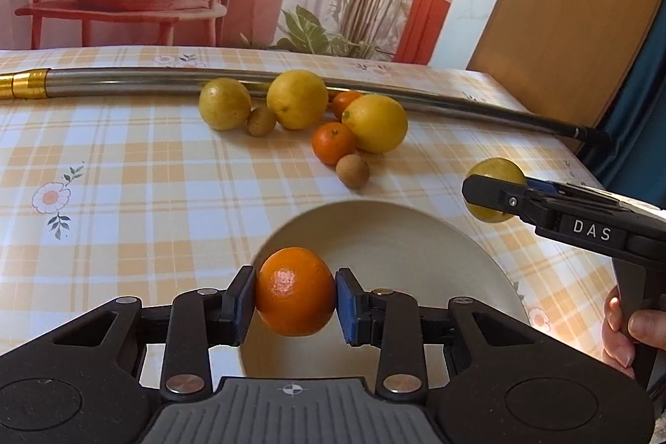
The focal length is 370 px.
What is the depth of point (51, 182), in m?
0.24
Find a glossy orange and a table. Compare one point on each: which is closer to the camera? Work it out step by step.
Glossy orange: pixel (295, 291), depth: about 12.9 cm
Table: pixel (113, 169), depth: about 26.3 cm
Compare the depths: 12.9 < 26.3
Closer: glossy orange
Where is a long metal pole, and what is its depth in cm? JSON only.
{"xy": [127, 85], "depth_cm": 32.1}
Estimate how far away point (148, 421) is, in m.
0.05
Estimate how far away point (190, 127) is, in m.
0.32
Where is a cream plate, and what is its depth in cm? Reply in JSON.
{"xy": [399, 243], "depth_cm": 26.2}
